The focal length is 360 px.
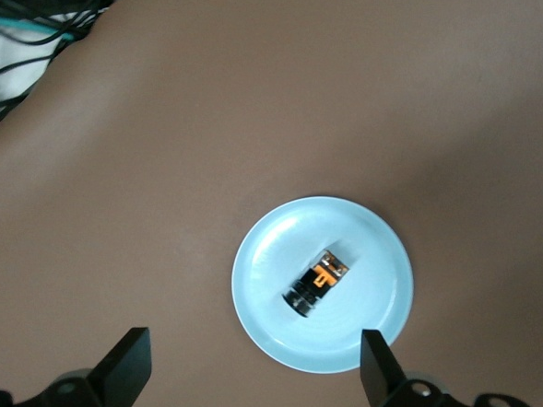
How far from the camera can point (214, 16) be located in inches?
15.39

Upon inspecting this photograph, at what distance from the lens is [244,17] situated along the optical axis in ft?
1.267

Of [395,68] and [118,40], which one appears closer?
[395,68]

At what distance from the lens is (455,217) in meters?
0.360

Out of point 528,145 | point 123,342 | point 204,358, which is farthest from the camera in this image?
point 204,358

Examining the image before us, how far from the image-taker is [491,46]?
352 mm

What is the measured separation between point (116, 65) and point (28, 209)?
0.656ft

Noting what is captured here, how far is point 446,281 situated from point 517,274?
0.070 metres

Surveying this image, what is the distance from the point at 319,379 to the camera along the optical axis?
15.08 inches

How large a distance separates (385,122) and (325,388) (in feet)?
0.960

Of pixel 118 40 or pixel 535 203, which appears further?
pixel 118 40

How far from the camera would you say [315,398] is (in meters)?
0.384

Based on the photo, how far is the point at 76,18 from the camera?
40.0cm

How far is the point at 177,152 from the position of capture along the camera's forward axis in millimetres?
400

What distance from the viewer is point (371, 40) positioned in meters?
0.368

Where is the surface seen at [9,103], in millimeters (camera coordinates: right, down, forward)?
(-303, -116, 420)

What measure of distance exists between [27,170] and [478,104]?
19.92 inches

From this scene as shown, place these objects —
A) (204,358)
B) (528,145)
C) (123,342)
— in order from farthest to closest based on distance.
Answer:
1. (204,358)
2. (528,145)
3. (123,342)

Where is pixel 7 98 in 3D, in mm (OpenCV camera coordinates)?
(-304, -122, 419)

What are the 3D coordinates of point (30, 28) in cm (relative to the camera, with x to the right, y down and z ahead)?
(-26.4, -19.2, 40.0)

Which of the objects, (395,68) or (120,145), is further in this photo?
(120,145)

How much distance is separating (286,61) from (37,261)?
371 millimetres

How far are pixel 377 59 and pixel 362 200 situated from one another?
0.146m
